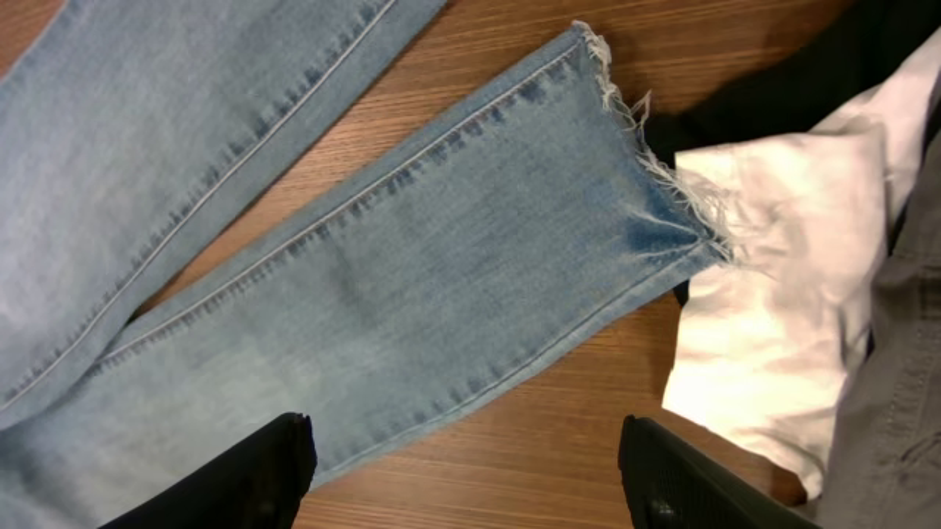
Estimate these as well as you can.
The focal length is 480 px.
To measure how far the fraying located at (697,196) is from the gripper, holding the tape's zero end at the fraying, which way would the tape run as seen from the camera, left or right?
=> left
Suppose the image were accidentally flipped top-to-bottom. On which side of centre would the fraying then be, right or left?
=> right
